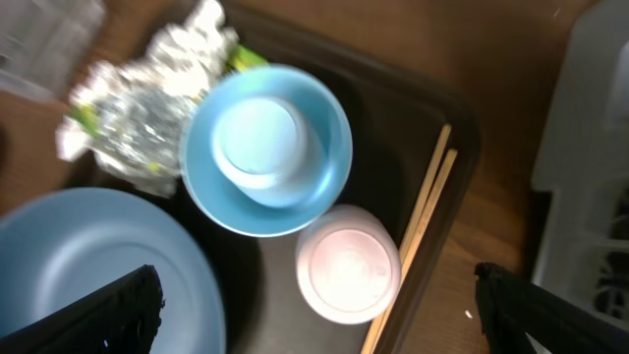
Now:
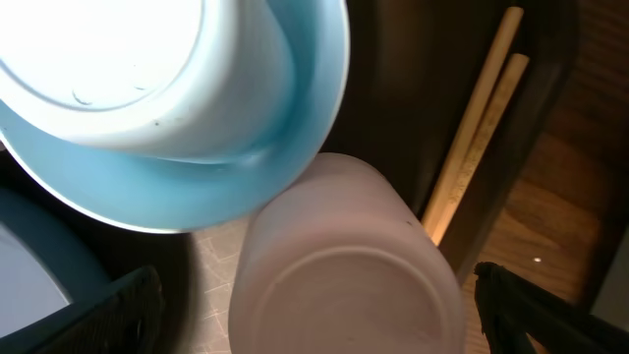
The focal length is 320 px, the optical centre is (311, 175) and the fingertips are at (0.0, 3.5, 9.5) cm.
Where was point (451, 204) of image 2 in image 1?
[417, 234]
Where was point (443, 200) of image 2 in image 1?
[412, 232]
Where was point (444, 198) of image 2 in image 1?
[412, 231]
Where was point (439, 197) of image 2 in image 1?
[409, 231]
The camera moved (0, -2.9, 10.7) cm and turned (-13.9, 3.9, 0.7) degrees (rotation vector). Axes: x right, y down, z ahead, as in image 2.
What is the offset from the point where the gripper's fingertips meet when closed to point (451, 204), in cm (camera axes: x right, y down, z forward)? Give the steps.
Same point in image 1: (417, 234)
Lens distortion: small
Without the rotation = (417, 234) rotated by (13.9, -3.9, -0.7) degrees = (392, 154)
Disparity in x = 392 − 451 = -59 px
Pixels from centre = 392 − 311 = 81 px
Depth = (focal length × move right − pixels from centre × move ahead) ÷ disparity = (320 × 0 − 81 × 10.7) ÷ (-59) = (0 − 866.7) ÷ (-59) = -866.7 ÷ (-59) = 14.7 cm
Right of the camera = (x − centre x) × depth ÷ focal length = (451 − 311) × 14.7 ÷ 320 = 6.4 cm
Down from the camera = (y − centre y) × depth ÷ focal length = (204 − 175) × 14.7 ÷ 320 = 1.3 cm
From the fingertips = (right, down, depth) − fingertips = (6.4, 1.3, 14.7) − (0.0, 3.5, 9.5) = (6.4, -2.2, 5.2) cm
Between the fingers? no
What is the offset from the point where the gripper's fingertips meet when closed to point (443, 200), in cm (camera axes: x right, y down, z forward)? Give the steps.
Same point in image 1: (412, 232)
Lens distortion: small
Without the rotation = (412, 232) rotated by (13.9, -3.9, -0.7) degrees = (388, 152)
Disparity in x = 388 − 443 = -55 px
Pixels from centre = 388 − 311 = 77 px
Depth = (focal length × move right − pixels from centre × move ahead) ÷ disparity = (320 × 0 − 77 × 10.7) ÷ (-55) = (0 − 823.9) ÷ (-55) = -823.9 ÷ (-55) = 15.0 cm
Right of the camera = (x − centre x) × depth ÷ focal length = (443 − 311) × 15.0 ÷ 320 = 6.2 cm
Down from the camera = (y − centre y) × depth ÷ focal length = (200 − 175) × 15.0 ÷ 320 = 1.2 cm
From the fingertips = (right, down, depth) − fingertips = (6.2, 1.2, 15.0) − (0.0, 3.5, 9.5) = (6.2, -2.3, 5.5) cm
Between the fingers? no
